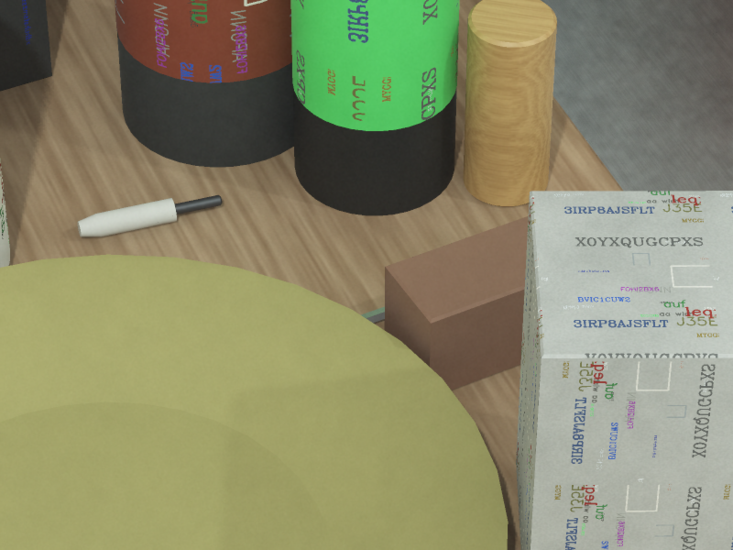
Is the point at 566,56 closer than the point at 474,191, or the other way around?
the point at 474,191

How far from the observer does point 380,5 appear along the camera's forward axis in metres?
1.01

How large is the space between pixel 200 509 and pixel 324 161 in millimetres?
163

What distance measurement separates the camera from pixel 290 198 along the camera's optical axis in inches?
42.44

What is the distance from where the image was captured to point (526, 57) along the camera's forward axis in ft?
3.37

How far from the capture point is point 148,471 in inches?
38.10

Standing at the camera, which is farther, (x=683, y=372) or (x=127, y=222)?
(x=127, y=222)

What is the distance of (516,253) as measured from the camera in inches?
39.35

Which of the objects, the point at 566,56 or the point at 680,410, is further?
the point at 566,56

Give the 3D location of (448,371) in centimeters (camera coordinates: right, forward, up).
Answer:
(2.8, 99.4, -3.3)

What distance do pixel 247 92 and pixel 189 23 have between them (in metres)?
0.04

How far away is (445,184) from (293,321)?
0.11 m

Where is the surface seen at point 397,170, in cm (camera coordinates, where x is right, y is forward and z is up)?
(1.1, 105.8, 3.8)

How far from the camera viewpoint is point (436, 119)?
105.3cm

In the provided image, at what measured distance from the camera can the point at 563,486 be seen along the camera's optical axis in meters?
0.88

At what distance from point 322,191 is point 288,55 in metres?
0.05

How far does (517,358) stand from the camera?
1008 mm
